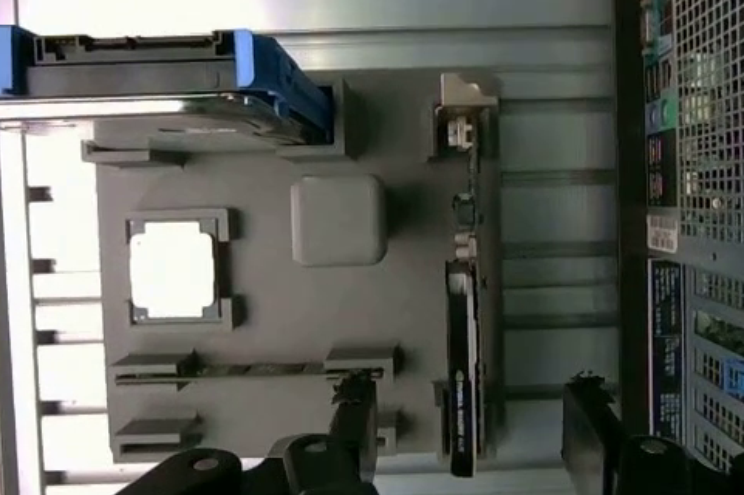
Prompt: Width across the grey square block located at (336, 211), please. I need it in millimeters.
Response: about 29 mm

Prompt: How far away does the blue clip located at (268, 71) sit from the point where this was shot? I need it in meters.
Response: about 0.178 m

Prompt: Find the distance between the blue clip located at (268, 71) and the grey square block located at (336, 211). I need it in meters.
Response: about 0.046 m

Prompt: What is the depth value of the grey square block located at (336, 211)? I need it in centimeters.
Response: about 18.9 cm

